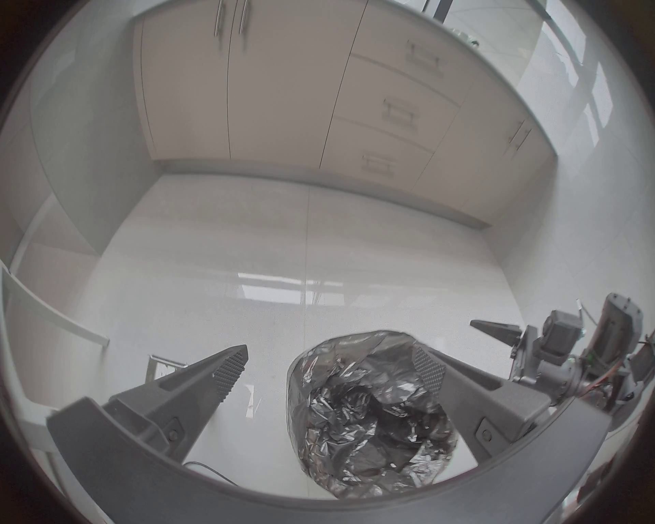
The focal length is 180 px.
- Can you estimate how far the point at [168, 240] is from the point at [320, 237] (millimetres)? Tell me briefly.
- Estimated: 541 millimetres.
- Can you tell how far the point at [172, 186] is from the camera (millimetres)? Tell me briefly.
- Roughly 605 millimetres from the viewpoint.
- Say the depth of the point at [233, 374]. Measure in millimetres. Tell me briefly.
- Close to 77 millimetres.
